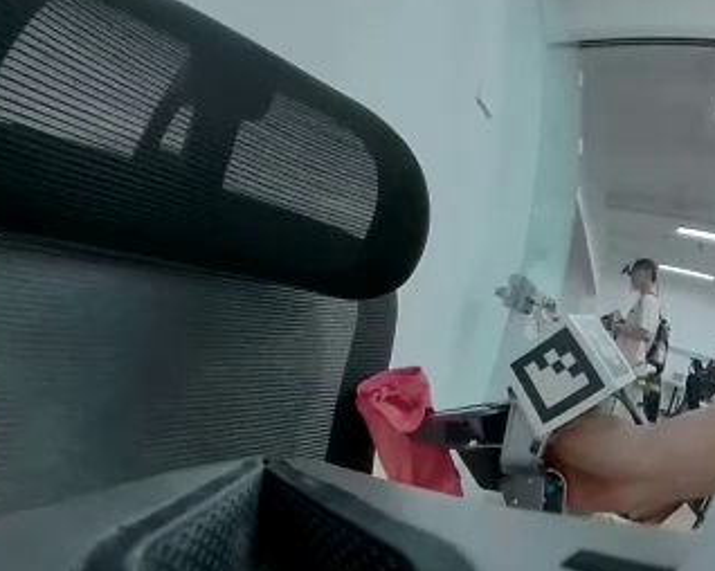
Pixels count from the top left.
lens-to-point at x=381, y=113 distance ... 19.2 in
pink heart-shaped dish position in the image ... not found
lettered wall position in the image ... not in view
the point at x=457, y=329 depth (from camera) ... 31.5 in
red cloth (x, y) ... x=405, y=428
